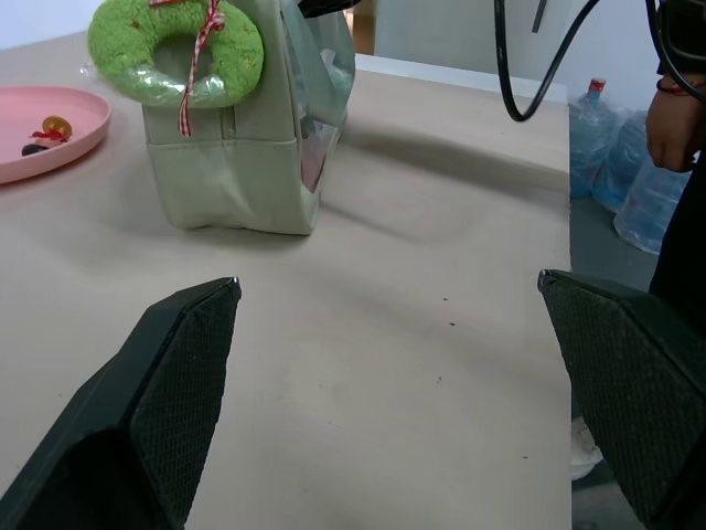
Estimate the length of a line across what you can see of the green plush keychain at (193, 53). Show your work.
Physical span ~ 8.3 cm
Endpoints: (91, 53), (263, 53)
Span in the image = 263 - 91 = 172 px
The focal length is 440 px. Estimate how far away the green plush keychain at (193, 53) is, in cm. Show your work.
Distance = focal length * physical span / span in the image = 440 * 8.3 / 172 = 21.2 cm
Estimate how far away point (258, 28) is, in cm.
22.8
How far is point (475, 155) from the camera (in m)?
0.429
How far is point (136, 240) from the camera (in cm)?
29.0
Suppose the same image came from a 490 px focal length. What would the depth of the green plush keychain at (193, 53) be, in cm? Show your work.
Distance = focal length * physical span / span in the image = 490 * 8.3 / 172 = 23.6 cm
